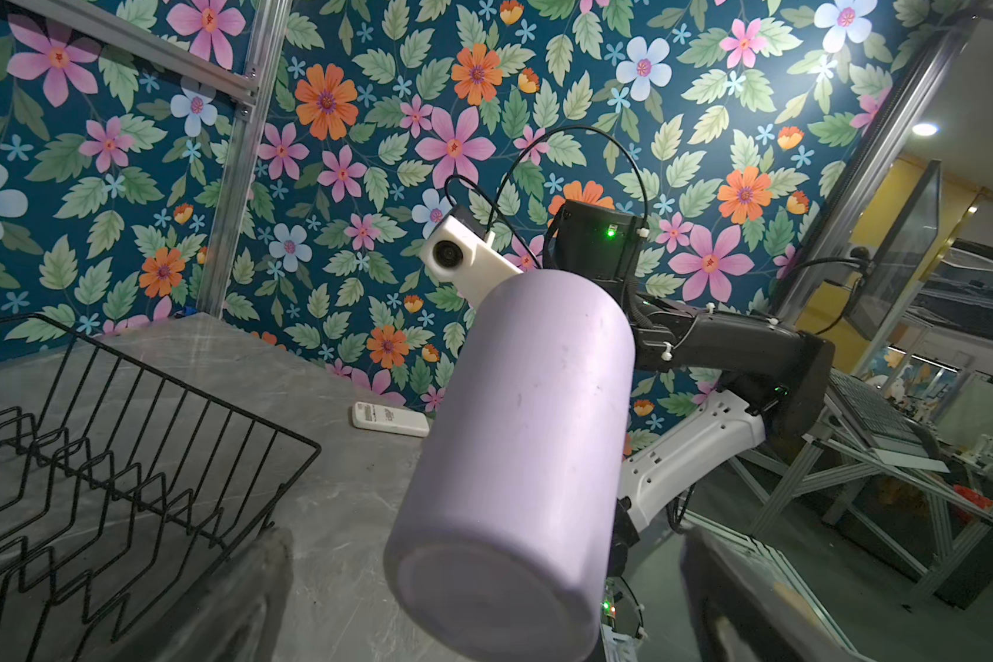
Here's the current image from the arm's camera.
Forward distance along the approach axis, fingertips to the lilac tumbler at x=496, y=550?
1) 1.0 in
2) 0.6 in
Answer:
2)
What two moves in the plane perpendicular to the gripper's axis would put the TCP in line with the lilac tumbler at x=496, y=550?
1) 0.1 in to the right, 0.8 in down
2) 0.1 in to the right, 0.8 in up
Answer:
1)
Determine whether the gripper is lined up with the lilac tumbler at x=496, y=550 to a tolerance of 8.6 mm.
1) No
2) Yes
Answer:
1)
